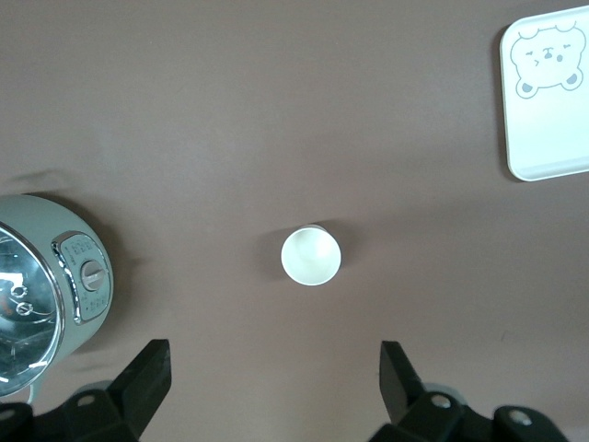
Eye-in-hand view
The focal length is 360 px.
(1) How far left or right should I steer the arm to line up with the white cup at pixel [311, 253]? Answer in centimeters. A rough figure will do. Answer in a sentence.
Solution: I need to move sideways to line up with the white cup at pixel [311, 253], and the move is 3 cm right.
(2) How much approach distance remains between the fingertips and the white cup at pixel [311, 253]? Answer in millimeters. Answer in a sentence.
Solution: Projected onto the approach axis, the distance from the fingertips to the white cup at pixel [311, 253] comes to 375 mm.
